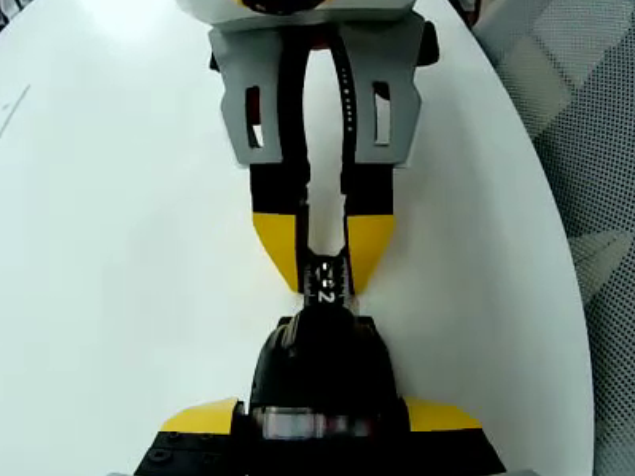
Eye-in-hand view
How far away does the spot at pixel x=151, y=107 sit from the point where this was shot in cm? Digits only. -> 26.6
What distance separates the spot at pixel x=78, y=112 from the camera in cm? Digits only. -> 29.0
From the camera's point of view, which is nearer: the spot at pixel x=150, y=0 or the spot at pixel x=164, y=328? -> spot at pixel x=164, y=328
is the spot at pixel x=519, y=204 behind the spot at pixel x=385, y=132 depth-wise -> Yes
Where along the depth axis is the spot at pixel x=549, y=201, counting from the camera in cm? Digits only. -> 18.5
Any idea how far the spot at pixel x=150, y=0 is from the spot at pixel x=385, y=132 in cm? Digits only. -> 53.5
